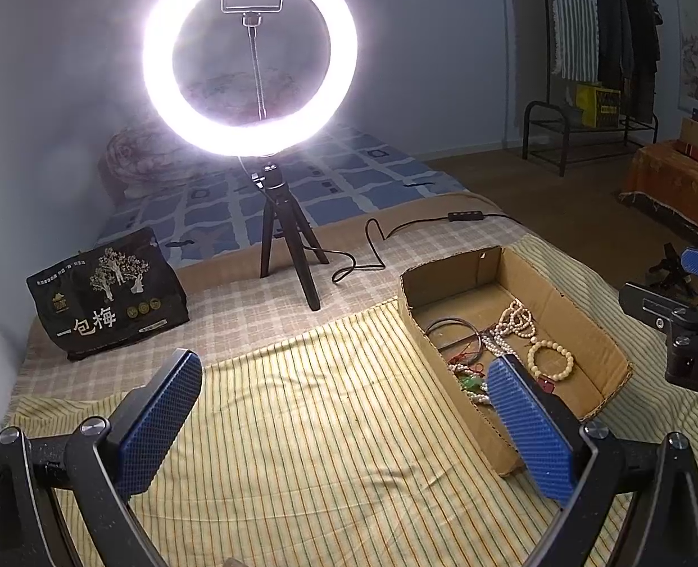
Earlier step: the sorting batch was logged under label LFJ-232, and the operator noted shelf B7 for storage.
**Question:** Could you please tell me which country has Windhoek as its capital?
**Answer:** Namibia

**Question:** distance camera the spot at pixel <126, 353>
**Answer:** 0.427 m.

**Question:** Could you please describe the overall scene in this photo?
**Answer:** The photo shows a bedroom with a striped cloth spread in the foreground and a bed with a blue patterned cover behind it. A lit ring light on a black tripod stands near a black printed bag, and an open cardboard box holding beaded jewellery is on the right. Clothes hang on a rack in the background, and dark gripper parts with blue pads reach in from the bottom of the view.

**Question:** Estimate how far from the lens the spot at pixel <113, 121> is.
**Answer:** 0.924 m.

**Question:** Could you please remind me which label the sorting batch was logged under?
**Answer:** The sorting batch was logged under label LFJ-232.

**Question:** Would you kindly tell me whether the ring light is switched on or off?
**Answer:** Switched on

